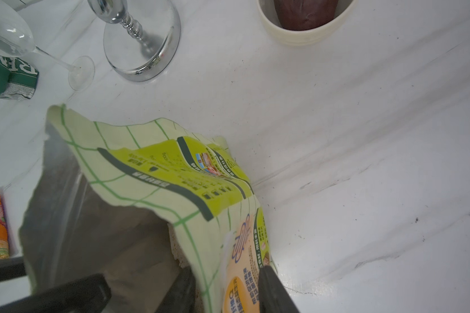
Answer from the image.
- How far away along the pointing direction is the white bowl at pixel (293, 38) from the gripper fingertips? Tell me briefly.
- 7.7 in from the fingertips.
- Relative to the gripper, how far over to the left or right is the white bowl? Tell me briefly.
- It's 2.9 in to the right.
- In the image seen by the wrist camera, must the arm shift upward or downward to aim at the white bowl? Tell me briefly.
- That's a move up.
